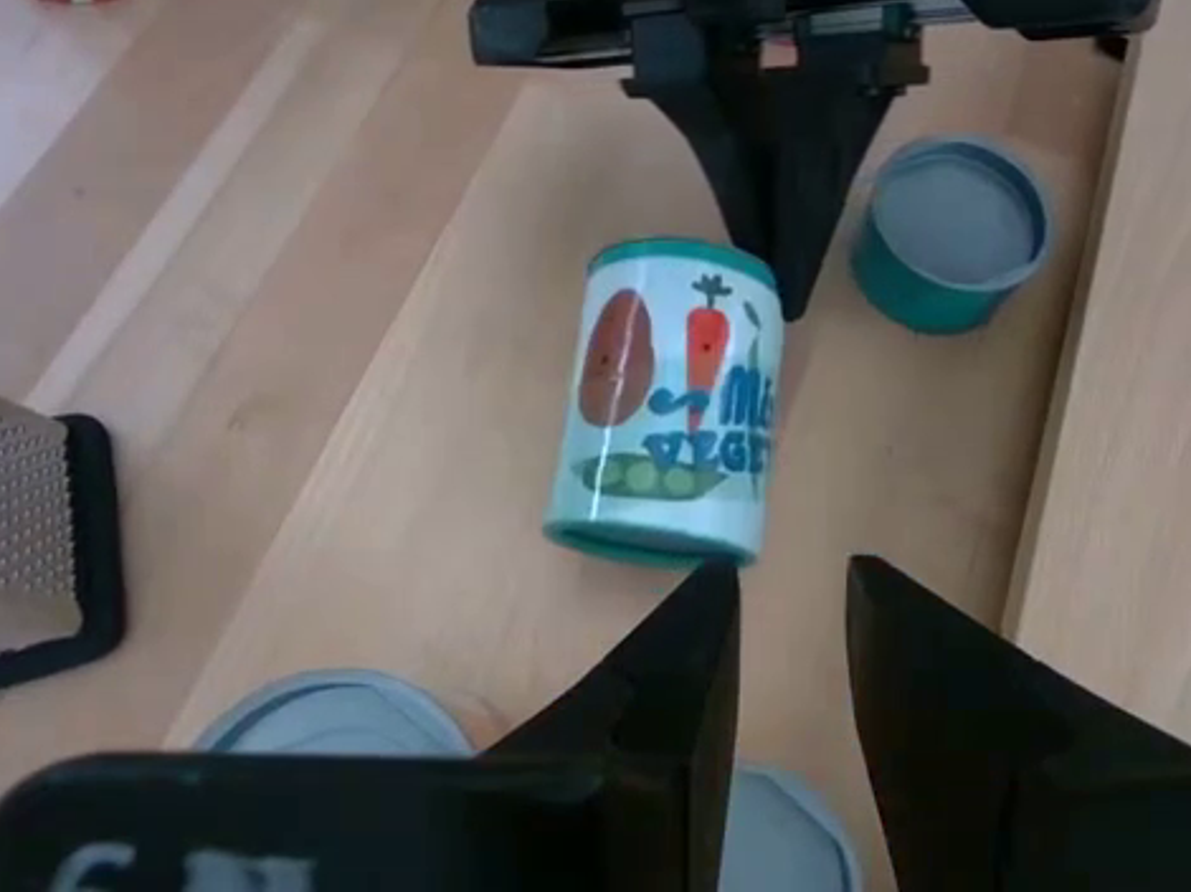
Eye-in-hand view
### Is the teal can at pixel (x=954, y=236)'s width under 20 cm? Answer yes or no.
Yes.

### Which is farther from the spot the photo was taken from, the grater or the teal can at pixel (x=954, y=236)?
Seen from the camera, of the grater and the teal can at pixel (x=954, y=236) the further one is the teal can.

